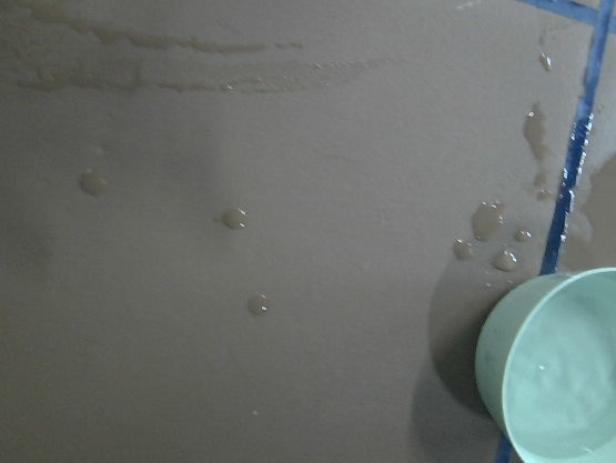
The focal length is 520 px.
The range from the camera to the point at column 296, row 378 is 11in.
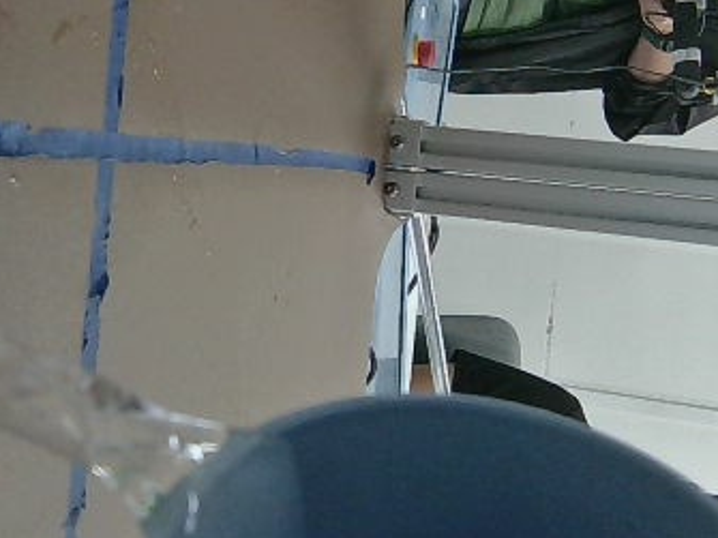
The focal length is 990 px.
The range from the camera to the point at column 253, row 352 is 19in.
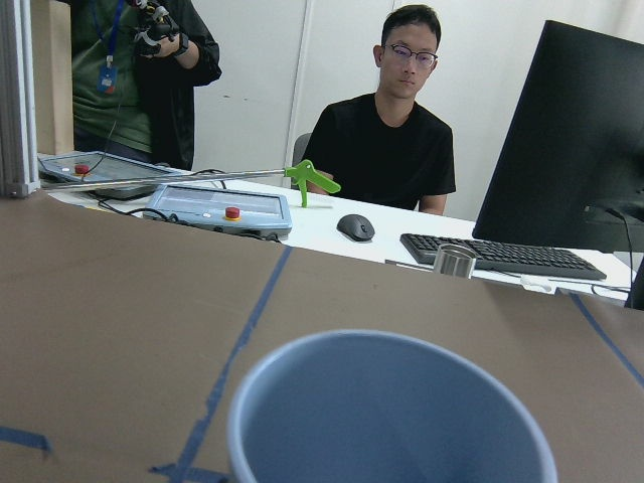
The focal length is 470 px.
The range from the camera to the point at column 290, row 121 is 99in.
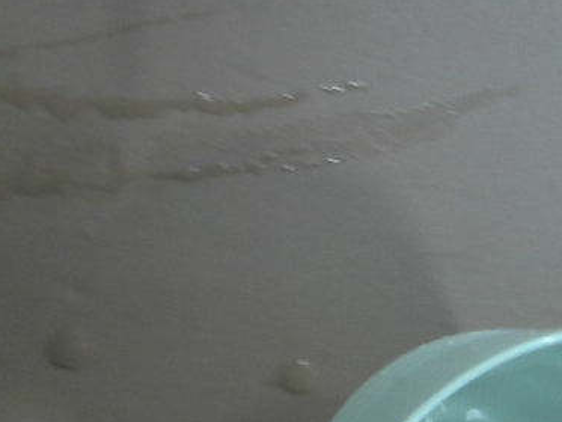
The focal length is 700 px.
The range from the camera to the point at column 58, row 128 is 8in.
